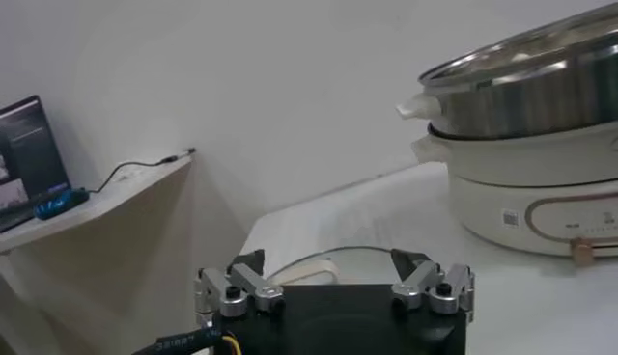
Given the surface at (54,236) and the surface at (171,114), the farther one from the lens is the surface at (54,236).
Measured in 3D, the distance from the surface at (493,74) to the surface at (54,236) is one thousand ninety-two millimetres.
The estimated depth of the surface at (52,17) from the camera is seven hundred four millimetres.
Between the surface at (119,337) and the surface at (304,176), the lens is nearest to the surface at (304,176).
Along the camera's viewing axis, the surface at (324,272) is three hundred eighty millimetres out.
Measured point to point, the surface at (52,17) and the surface at (171,114) are three hundred twenty-five millimetres apart.
The estimated depth of the surface at (493,74) from the camera is two hundred ninety millimetres.
